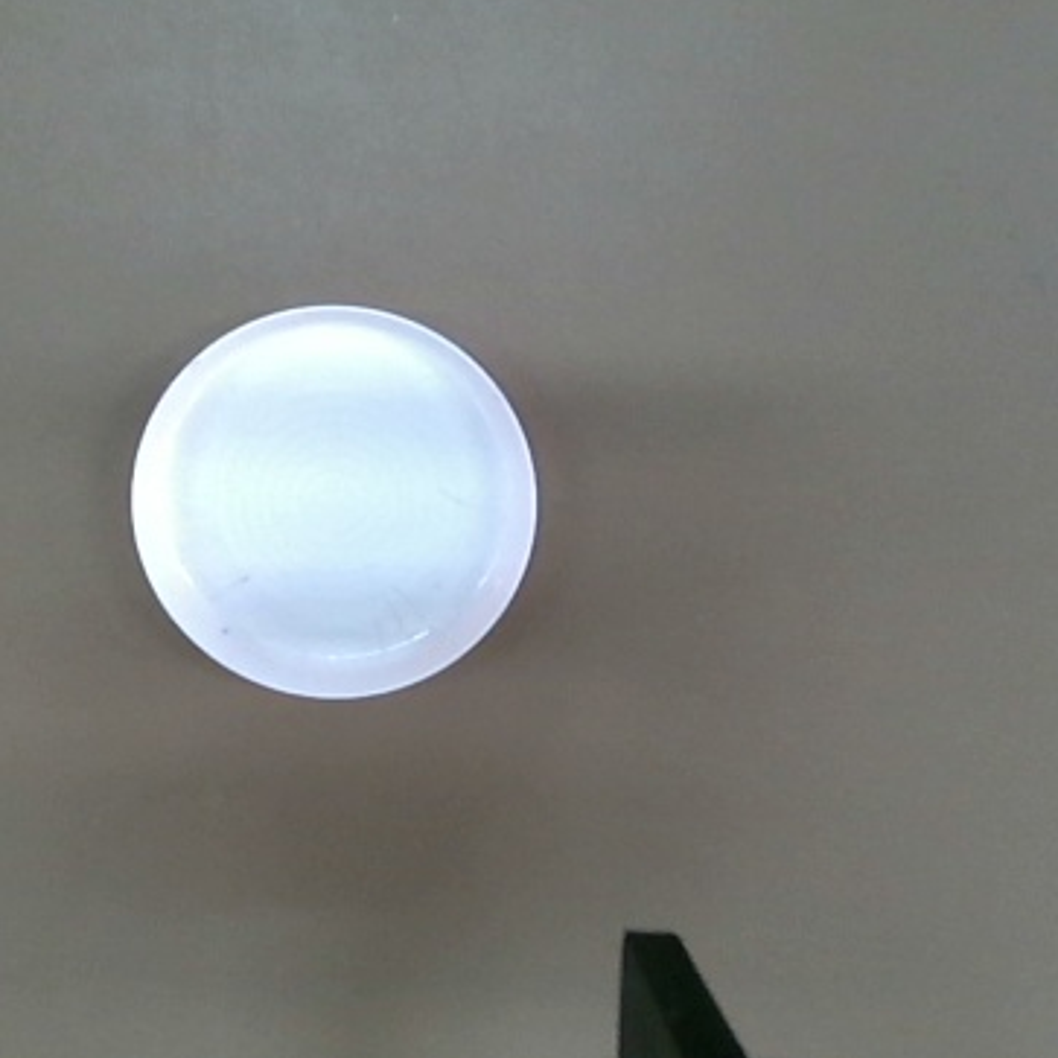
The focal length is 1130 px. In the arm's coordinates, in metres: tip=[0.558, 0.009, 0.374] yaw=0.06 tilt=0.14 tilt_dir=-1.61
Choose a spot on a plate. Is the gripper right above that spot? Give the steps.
Plate: at (333, 499)
Going straight down, the gripper lands at: (353, 470)
Offset right in the image ~ -0.010 m
Offset up in the image ~ -0.013 m
Image right, in the arm's axes = (cos(yaw), sin(yaw)) = (cos(0.06), sin(0.06)) = (0.998, 0.060)
Image up, in the arm's axes = (-sin(yaw), cos(yaw)) = (-0.060, 0.998)
Move = offset right * image right + offset up * image up = -0.010 * (0.998, 0.060) + (-0.013) * (-0.060, 0.998) = (-0.009, -0.014) m
Goal = tip + move = (0.558, 0.009) + (-0.009, -0.014) = (0.549, -0.005) m
Distance to move = sqrt((-0.009)**2 + (-0.014)**2) = 0.017 m
Lined up (within 0.02 m)? 0.017 < 0.02, so yes
